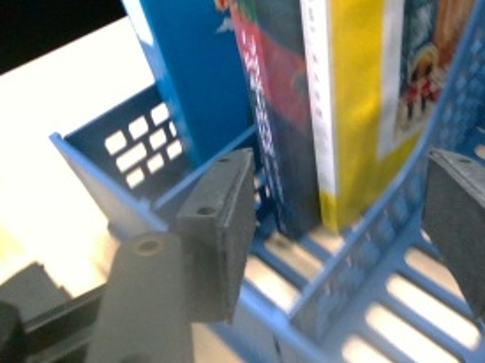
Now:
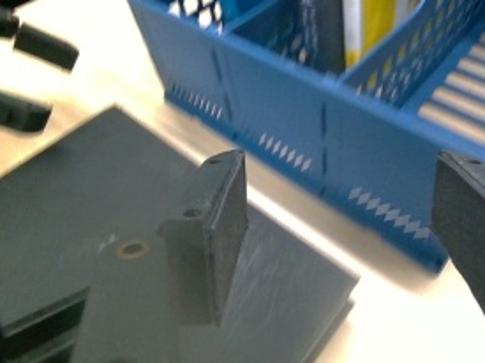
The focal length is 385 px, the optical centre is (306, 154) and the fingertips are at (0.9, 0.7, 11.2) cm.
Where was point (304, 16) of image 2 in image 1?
[266, 165]
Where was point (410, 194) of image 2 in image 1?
out of view
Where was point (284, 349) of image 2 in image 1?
out of view
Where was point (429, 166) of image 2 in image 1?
out of view
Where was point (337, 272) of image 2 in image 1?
out of view
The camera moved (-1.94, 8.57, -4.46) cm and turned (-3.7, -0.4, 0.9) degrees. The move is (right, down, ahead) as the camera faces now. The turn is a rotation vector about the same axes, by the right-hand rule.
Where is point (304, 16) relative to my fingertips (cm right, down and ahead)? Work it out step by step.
Match in image 1: (266, 165)
Lens distortion: small
Without the rotation = (266, 165) rotated by (3.7, 0.4, -0.9) degrees = (269, 141)
Shift in y = 141 - 16 = 125 px
Pixels from centre = 141 - 154 = -13 px
Depth = (focal length · move down - pixels from centre · move ahead) / shift = (385 · 8.57 - (-13) · (-4.46)) / 125 = (3299.45 - 57.98) / 125 = 3241.47 / 125 = 25.9 cm
Right of the camera = (x - centre x) · depth / focal length = (304 - 306) · 25.9 / 385 = -0.1 cm
Down from the camera = (y - centre y) · depth / focal length = (16 - 154) · 25.9 / 385 = -9.3 cm
Offset = (right, down, depth) - fingertips = (-0.1, -9.3, 25.9) - (0.9, 0.7, 11.2) = (-1.0, -10.0, 14.7) cm
Between the fingers? no
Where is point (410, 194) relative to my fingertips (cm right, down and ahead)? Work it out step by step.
Match in image 1: out of view, so can't triangulate
Estimated depth ≈ 19.8 cm
Right of the camera = (x - centre x) · depth / focal length = (410 - 306) · 19.8 / 385 = 5.3 cm
Down from the camera = (y - centre y) · depth / focal length = (194 - 154) · 19.8 / 385 = 2.1 cm
Offset = (right, down, depth) - fingertips = (5.3, 2.1, 19.8) - (0.9, 0.7, 11.2) = (4.4, 1.4, 8.6) cm
Between the fingers? no
